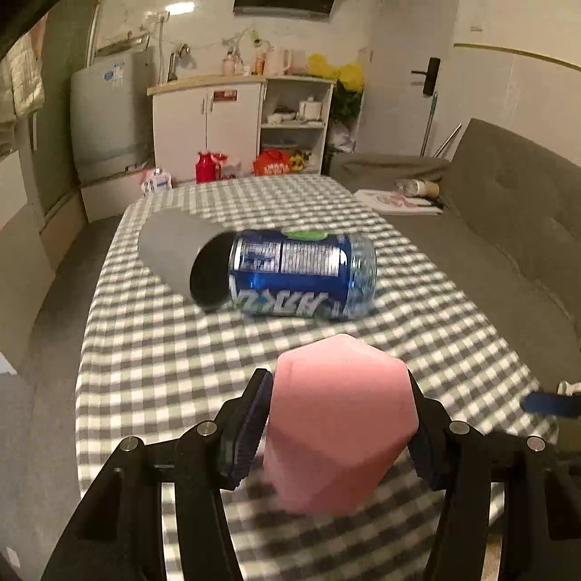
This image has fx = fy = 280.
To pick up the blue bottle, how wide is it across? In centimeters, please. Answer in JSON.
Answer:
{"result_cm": 6.7}
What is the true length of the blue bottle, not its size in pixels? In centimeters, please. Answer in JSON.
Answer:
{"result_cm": 11.0}
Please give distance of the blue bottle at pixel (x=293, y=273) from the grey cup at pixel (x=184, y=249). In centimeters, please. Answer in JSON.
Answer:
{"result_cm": 8.8}
